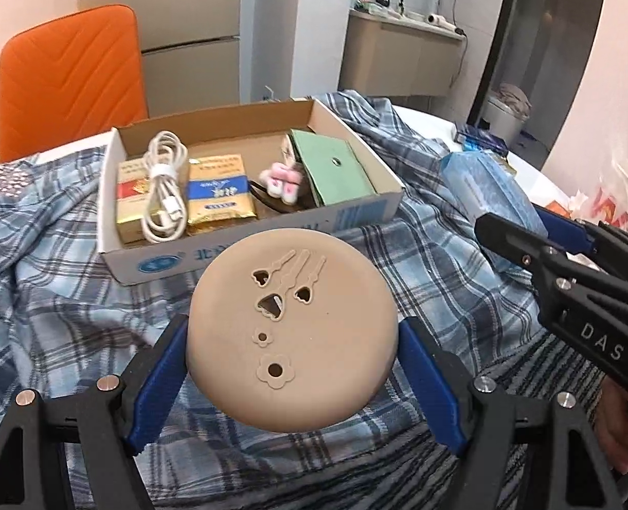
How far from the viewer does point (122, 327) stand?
157 millimetres

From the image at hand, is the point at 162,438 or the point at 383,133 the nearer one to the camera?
the point at 162,438

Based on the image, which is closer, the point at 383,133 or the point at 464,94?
the point at 383,133

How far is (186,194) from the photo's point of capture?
0.794 feet

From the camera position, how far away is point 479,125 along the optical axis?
192.3 cm

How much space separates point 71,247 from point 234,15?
93.3 centimetres

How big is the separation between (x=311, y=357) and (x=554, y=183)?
0.577 metres

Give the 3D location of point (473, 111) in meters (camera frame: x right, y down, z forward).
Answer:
(1.029, -0.883, 1.665)

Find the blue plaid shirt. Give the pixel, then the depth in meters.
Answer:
(37, 304), 0.152 meters

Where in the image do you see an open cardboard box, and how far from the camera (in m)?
(213, 245), 0.205 m

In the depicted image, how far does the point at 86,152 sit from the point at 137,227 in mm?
187

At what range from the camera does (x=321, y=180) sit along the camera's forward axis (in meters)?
0.249

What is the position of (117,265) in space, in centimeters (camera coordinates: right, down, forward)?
(-13.0, 0.8, 18.1)

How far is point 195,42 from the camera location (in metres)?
0.774

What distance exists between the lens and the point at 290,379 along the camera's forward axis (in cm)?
9.6

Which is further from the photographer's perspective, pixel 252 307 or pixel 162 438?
pixel 162 438

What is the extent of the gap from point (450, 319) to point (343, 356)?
0.502 ft

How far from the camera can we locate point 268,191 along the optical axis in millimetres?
250

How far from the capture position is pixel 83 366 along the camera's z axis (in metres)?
0.155
